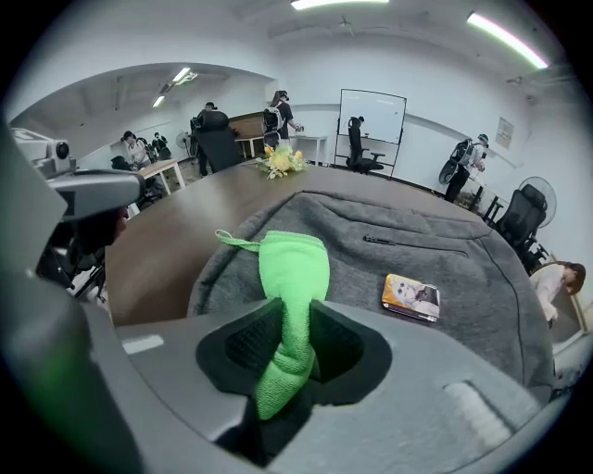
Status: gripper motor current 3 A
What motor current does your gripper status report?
3 A

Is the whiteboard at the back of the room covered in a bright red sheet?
No, the whiteboard at the back is uncovered and its surface is white.

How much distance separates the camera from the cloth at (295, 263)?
roughly 10.9 centimetres

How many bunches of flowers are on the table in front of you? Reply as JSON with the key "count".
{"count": 1}

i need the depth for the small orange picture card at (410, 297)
roughly 11.8 centimetres

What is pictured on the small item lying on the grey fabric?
a fluffy white animal

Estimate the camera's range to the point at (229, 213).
roughly 30.6 centimetres

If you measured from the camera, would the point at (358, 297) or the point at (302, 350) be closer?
the point at (302, 350)

